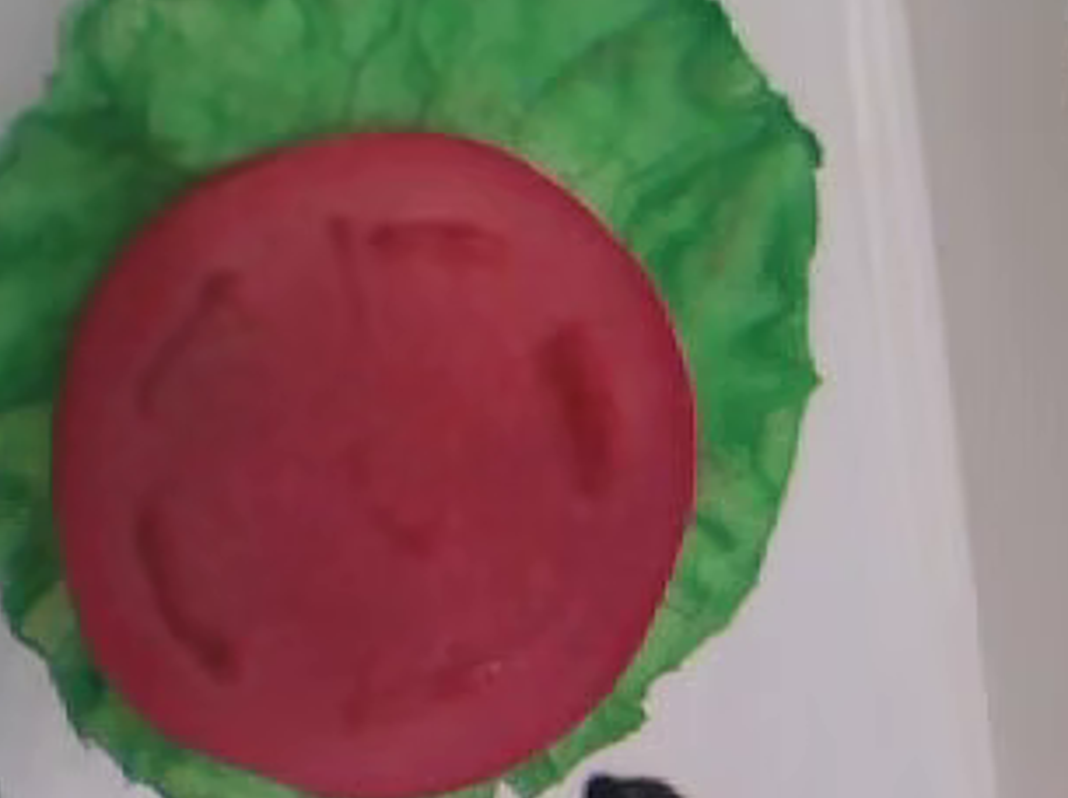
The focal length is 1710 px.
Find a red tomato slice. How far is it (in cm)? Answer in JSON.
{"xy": [372, 488], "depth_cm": 19.8}
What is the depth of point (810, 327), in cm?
25.5
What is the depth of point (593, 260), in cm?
20.5
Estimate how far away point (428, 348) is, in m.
0.198
